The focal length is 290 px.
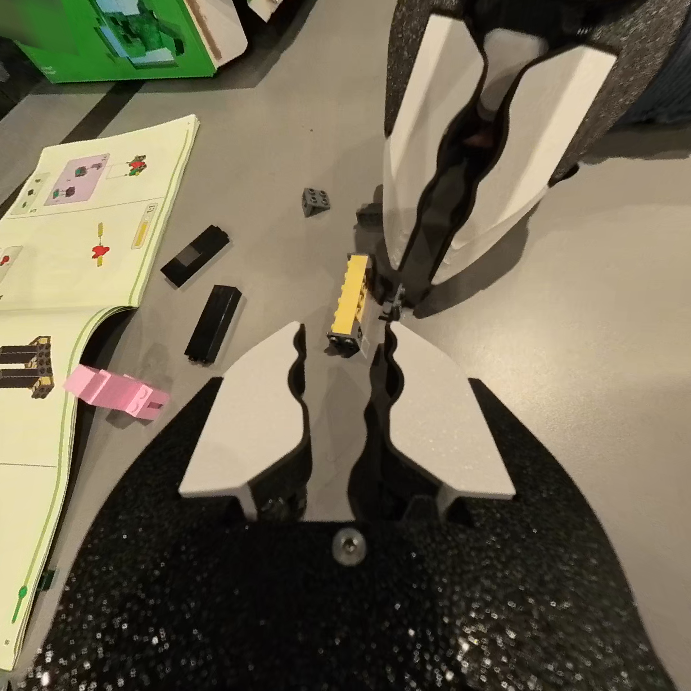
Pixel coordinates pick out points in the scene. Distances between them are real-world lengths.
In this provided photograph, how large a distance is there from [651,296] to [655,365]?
0.036 m

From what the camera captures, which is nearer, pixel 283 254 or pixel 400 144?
pixel 400 144

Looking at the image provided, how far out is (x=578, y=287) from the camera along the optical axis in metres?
0.149

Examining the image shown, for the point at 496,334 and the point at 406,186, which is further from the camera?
the point at 496,334

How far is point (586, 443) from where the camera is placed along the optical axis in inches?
4.87

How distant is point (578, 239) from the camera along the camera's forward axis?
15.9 cm

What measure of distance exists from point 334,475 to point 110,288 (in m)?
0.207

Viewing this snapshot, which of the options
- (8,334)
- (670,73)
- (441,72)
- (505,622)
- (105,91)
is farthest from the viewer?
(105,91)

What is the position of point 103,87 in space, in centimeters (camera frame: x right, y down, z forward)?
(-28.6, -30.5, 34.3)

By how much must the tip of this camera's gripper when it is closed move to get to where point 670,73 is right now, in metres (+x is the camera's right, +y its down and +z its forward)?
(0.165, -0.129, 0.003)

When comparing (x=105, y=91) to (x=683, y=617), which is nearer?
(x=683, y=617)

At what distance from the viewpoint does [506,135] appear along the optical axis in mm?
112

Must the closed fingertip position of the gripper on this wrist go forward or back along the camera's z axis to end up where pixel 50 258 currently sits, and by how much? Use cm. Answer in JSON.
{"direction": "forward", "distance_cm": 9.0}

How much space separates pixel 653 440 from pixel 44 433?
29.7 centimetres

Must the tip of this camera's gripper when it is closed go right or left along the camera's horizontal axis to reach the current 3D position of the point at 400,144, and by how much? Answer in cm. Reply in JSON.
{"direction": "right", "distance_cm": 2.3}

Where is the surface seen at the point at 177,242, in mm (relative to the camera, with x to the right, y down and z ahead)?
(-127, -78, 220)

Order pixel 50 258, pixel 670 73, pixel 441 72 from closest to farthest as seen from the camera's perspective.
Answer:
pixel 441 72
pixel 670 73
pixel 50 258

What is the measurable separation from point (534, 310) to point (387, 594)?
15.0 centimetres

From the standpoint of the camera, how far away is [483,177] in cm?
11.8

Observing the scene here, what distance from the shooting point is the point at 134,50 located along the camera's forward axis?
296 mm

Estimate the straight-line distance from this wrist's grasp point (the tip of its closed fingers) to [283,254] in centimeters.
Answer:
8.4

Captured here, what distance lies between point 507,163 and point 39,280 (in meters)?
0.323

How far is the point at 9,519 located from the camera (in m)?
0.155

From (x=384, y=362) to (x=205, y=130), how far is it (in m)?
0.283

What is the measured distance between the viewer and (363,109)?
9.32 inches

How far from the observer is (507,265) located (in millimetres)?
162

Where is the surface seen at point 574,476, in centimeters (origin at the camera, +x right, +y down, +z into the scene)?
(9.5, 5.4, 12.0)
